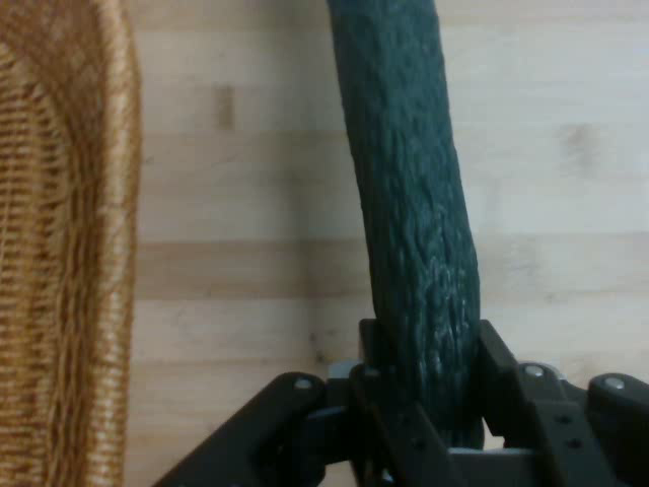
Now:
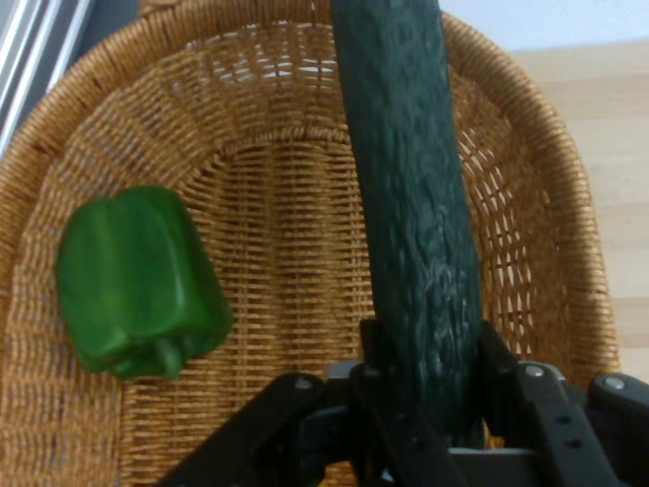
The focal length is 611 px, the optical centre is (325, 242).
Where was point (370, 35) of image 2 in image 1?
moved
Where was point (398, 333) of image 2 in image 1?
moved
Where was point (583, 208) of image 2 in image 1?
[112, 99]
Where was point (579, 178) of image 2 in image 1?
[115, 61]
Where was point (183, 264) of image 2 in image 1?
out of view
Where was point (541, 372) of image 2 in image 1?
on the gripper
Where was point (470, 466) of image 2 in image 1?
on the gripper
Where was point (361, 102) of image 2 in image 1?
moved
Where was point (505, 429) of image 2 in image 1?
on the gripper
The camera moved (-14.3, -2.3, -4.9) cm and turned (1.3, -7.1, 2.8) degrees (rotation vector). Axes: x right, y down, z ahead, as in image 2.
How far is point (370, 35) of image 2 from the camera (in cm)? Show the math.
In image 1: it moved, so can't triangulate
Estimated depth ≈ 14.8 cm
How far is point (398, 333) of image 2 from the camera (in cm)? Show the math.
In image 1: it moved, so can't triangulate
Estimated depth ≈ 14.9 cm
